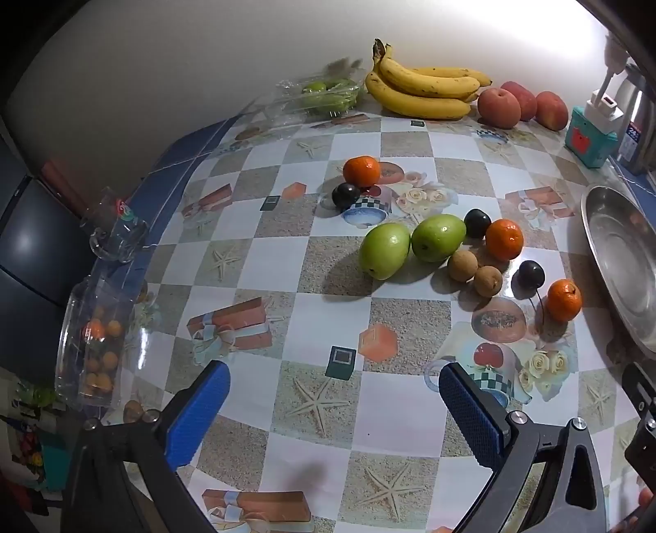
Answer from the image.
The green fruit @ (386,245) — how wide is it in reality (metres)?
0.035 metres.
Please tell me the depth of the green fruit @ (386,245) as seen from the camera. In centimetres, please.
18.6 centimetres.
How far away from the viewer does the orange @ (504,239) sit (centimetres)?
17.1 centimetres.
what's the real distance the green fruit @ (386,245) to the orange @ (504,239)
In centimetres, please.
10.4 centimetres.
